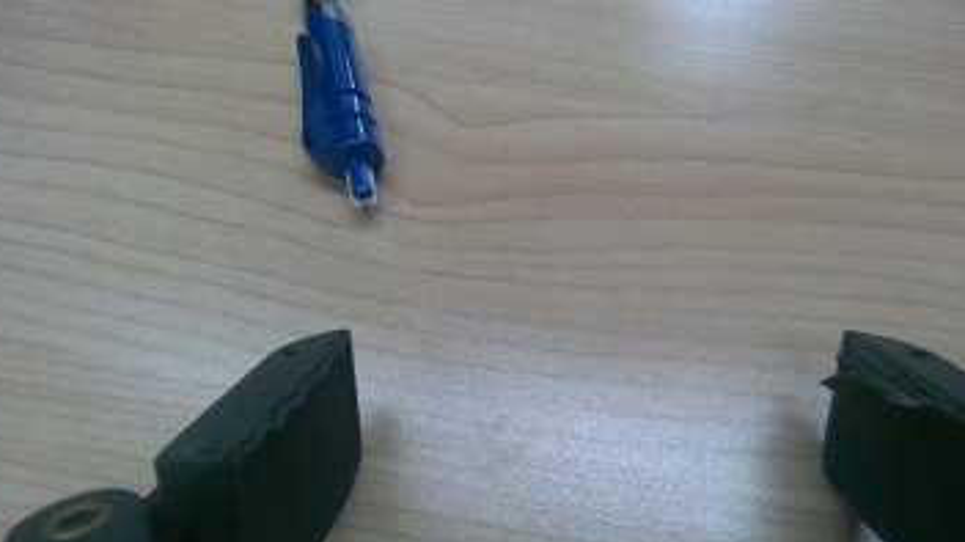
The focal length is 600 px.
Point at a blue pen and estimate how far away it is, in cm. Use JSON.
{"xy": [342, 130], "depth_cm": 12.5}
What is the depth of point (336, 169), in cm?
12.7
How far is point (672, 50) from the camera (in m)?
0.153
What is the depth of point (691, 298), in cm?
11.7
